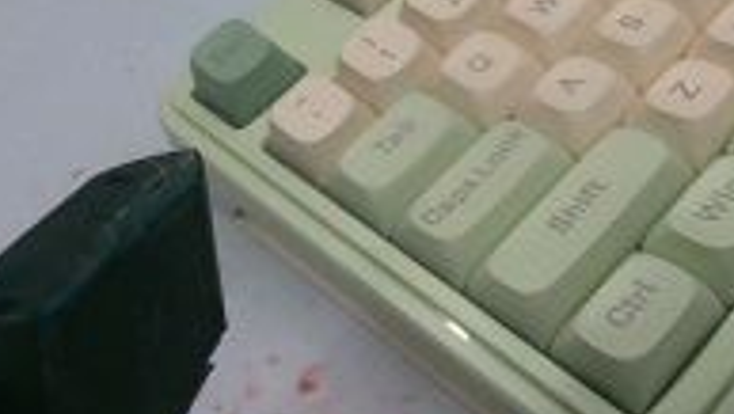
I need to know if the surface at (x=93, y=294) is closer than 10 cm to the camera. yes
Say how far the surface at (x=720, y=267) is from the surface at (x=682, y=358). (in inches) Just about 0.6 in.
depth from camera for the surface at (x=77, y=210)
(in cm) It's about 9.2 cm away.
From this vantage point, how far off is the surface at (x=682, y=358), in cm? It's about 11.9 cm away.
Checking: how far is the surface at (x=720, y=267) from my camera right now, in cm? 12.1 cm or so.
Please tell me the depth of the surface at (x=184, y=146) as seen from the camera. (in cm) The surface at (x=184, y=146) sits about 18.7 cm away.
